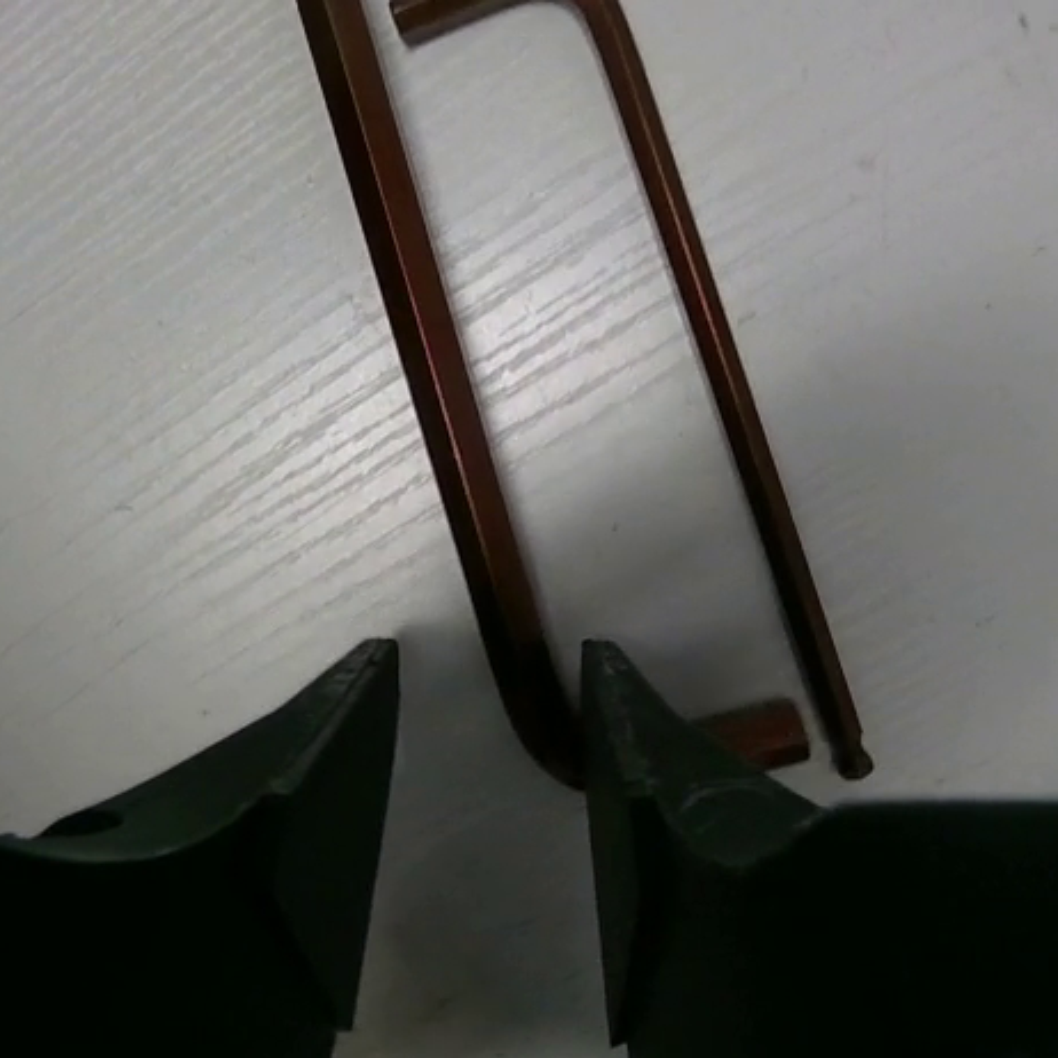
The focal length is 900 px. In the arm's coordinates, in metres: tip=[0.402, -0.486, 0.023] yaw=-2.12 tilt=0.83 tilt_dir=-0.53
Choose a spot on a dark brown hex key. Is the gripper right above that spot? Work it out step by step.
Dark brown hex key: pixel (768, 733)
Going straight down, the gripper lands at: (488, 655)
Gap right in the picture ≈ 0.048 m
Gap up in the picture ≈ -0.013 m
Picture right, in the arm's axes = (cos(yaw), sin(yaw)) = (cos(-2.12), sin(-2.12)) = (-0.522, -0.853)
Picture up, in the arm's axes = (-sin(yaw), cos(yaw)) = (0.853, -0.522)
Move = gap right · picture right + gap up · picture up = 0.048 · (-0.522, -0.853) + (-0.013) · (0.853, -0.522) = (-0.036, -0.034) m
Target = tip + move = (0.402, -0.486) + (-0.036, -0.034) = (0.366, -0.520) m
Length of the move = √((-0.036)² + (-0.034)²) = 0.050 m
Lined up (within 0.02 m)? 0.050 ≥ 0.02, so no
